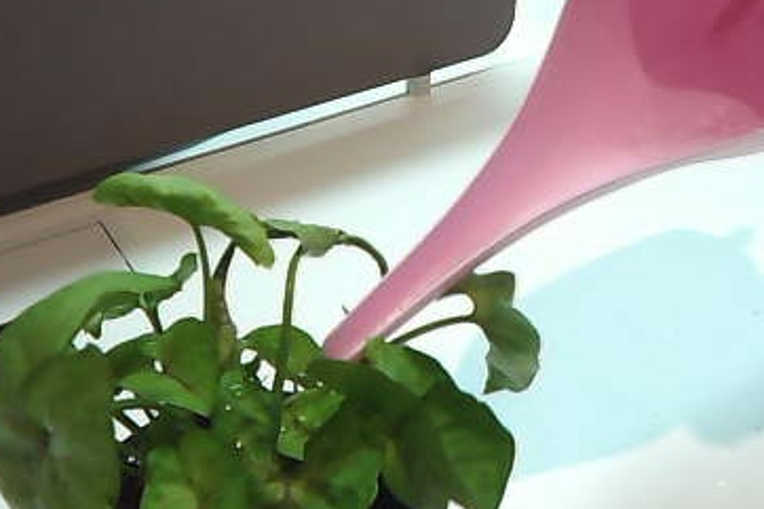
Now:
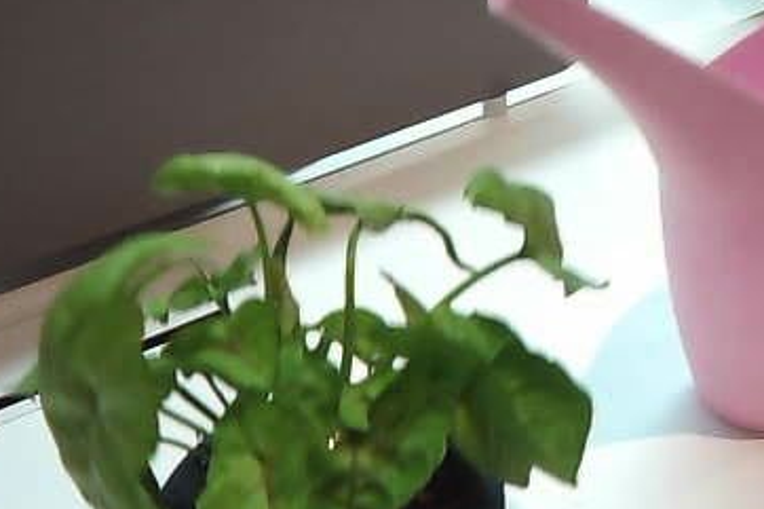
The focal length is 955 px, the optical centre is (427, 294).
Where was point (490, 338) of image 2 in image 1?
[422, 374]
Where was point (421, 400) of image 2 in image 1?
[354, 434]
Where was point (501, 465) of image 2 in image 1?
[423, 498]
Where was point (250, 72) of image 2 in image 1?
[174, 37]
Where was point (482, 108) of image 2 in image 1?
[405, 86]
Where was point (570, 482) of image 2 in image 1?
out of view
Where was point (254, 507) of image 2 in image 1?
out of view
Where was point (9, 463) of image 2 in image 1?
out of view
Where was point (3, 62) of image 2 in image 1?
out of view
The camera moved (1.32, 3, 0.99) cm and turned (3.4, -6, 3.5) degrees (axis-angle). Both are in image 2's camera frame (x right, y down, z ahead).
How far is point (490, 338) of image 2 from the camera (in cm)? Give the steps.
In image 1: (422, 374)
Lens distortion: small
Without the rotation = (422, 374) rotated by (-3.4, 6, -3.5) degrees = (529, 429)
Parallax in y = 429 - 338 = 91 px
Pixels from centre = 429 - 294 = 135 px
Depth = (focal length × move down - pixels from centre × move ahead) / parallax = (955 × 3 - 135 × 0.99) / 91 = (2865 - 133.65) / 91 = 2731.35 / 91 = 30.0 cm
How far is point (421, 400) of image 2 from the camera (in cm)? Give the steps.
In image 1: (354, 434)
Lens distortion: small
Without the rotation = (354, 434) rotated by (-3.4, 6, -3.5) degrees = (464, 493)
Parallax in y = 493 - 400 = 93 px
Pixels from centre = 493 - 294 = 199 px
Depth = (focal length × move down - pixels from centre × move ahead) / parallax = (955 × 3 - 199 × 0.99) / 93 = (2865 - 197.01) / 93 = 2667.99 / 93 = 28.7 cm
